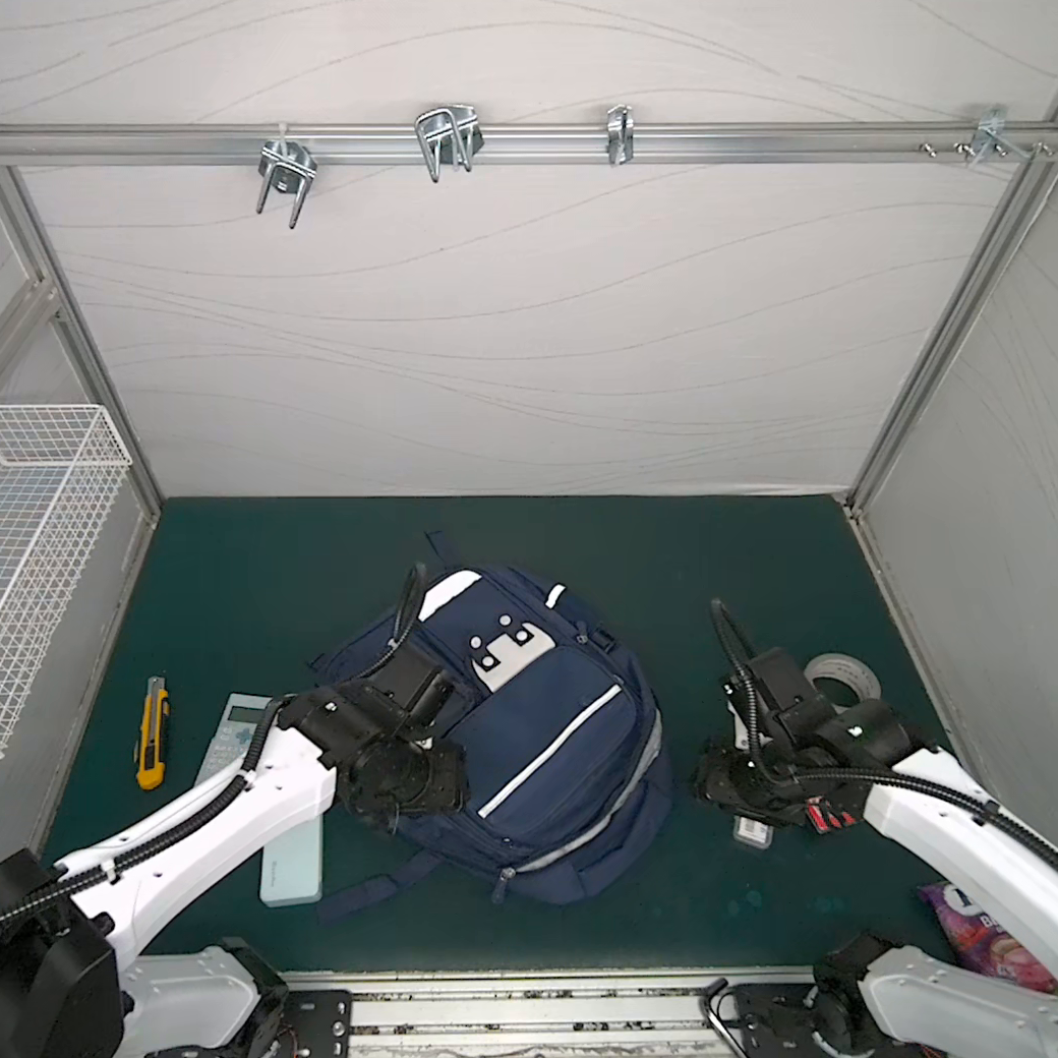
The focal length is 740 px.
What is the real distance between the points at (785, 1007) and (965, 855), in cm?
37.6
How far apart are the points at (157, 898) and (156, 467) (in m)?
0.926
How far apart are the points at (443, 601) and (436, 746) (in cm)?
32.0
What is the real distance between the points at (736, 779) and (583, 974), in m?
0.284
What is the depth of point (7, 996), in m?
0.427
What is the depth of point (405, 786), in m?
0.683
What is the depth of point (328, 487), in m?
1.267
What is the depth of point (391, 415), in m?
1.129
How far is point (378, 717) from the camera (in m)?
0.630
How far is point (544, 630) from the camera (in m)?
0.995
